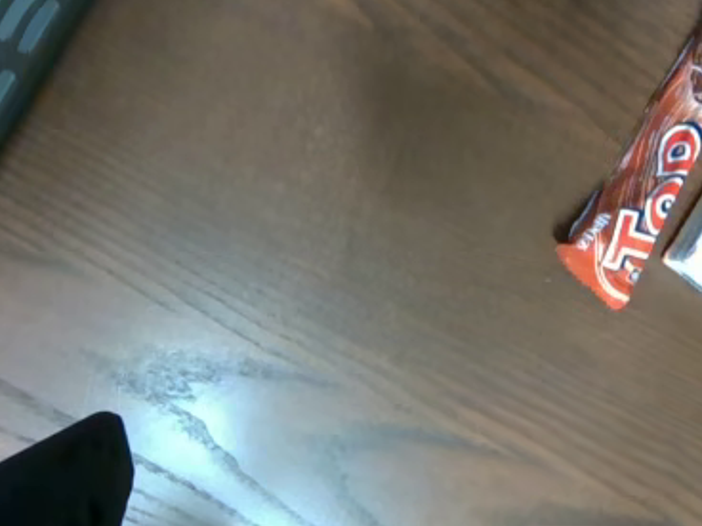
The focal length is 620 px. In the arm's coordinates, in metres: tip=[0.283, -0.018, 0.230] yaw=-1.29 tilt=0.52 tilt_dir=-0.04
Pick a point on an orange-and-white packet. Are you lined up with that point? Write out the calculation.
Orange-and-white packet: at (613, 239)
Going straight down, the gripper lands at: (342, 307)
Gap right in the image ~ 0.140 m
Gap up in the image ~ 0.039 m
Image right, in the arm's axes = (cos(yaw), sin(yaw)) = (cos(-1.29), sin(-1.29)) = (0.277, -0.961)
Image up, in the arm's axes = (-sin(yaw), cos(yaw)) = (0.961, 0.277)
Move = gap right * image right + gap up * image up = 0.140 * (0.277, -0.961) + 0.039 * (0.961, 0.277) = (0.076, -0.124) m
Target = tip + move = (0.283, -0.018) + (0.076, -0.124) = (0.359, -0.142) m
Length of the move = sqrt(0.076**2 + (-0.124)**2) = 0.145 m
Lined up (within 0.02 m)? 0.145 >= 0.02, so no
